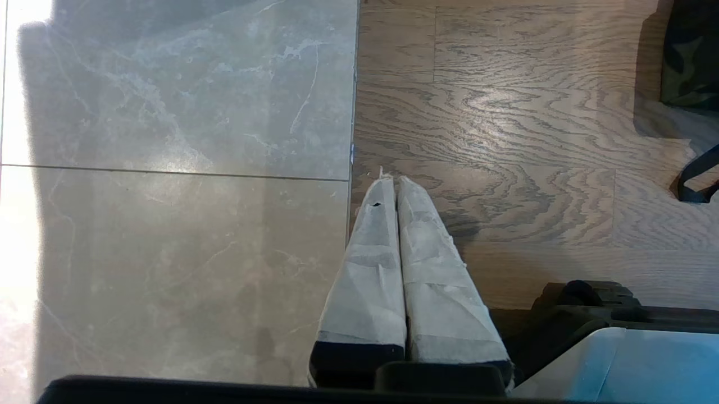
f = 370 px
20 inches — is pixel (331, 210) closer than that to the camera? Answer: nope
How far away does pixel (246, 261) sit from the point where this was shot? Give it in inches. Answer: 23.8 inches
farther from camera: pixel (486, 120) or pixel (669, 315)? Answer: pixel (486, 120)
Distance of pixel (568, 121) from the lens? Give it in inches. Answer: 23.3 inches
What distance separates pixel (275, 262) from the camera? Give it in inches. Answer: 23.7 inches
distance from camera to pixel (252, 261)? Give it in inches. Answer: 23.8 inches
